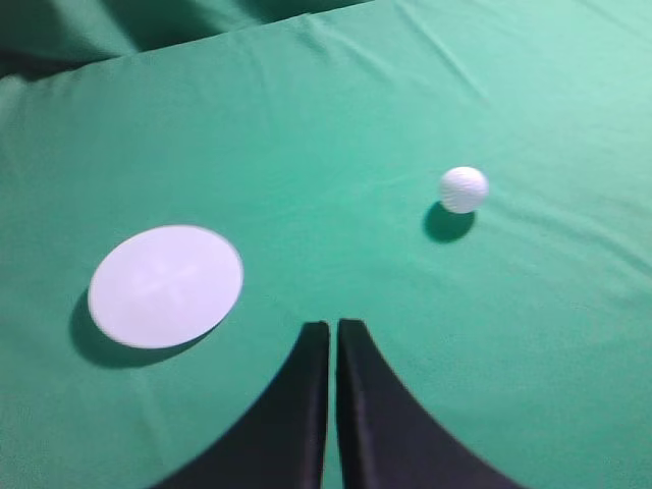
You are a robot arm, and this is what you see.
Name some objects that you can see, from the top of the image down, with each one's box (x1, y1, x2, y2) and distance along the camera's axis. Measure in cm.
- white ball: [440, 167, 488, 214]; 41.8 cm
- white plate: [89, 225, 243, 348]; 40.8 cm

